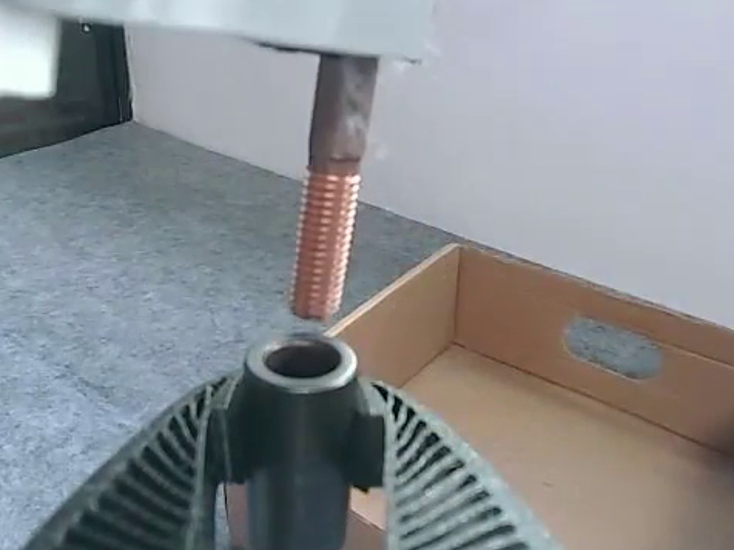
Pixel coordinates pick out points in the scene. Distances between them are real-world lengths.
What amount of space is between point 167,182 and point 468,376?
0.386 meters

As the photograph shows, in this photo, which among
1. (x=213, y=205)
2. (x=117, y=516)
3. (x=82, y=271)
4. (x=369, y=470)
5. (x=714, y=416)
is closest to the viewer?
(x=117, y=516)

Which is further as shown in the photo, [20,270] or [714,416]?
[20,270]

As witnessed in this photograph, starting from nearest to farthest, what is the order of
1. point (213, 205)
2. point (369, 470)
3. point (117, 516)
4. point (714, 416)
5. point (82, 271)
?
1. point (117, 516)
2. point (369, 470)
3. point (714, 416)
4. point (82, 271)
5. point (213, 205)

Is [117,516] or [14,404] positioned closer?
[117,516]

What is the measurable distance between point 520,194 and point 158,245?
0.903ft

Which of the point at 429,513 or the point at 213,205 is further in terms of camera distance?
the point at 213,205

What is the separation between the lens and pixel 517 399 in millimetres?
374

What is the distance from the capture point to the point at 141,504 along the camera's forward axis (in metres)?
0.089

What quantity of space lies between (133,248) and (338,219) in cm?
44.9

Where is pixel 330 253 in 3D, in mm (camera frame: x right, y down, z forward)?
(-6, -4, 123)

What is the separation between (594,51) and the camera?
1.426ft

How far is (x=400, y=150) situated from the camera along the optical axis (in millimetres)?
554

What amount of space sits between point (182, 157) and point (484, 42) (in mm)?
360

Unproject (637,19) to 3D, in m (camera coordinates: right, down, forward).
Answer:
(0.159, -0.150, 0.412)

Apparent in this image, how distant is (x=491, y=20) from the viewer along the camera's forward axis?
0.470 meters

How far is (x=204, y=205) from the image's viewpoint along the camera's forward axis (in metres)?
0.607

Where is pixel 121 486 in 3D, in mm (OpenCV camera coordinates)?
(-32, 27, 91)

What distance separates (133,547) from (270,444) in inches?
1.06

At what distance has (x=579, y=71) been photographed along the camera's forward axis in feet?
1.460

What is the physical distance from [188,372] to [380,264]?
0.171 metres

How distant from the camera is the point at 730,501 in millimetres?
317

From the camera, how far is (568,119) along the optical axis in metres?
0.460
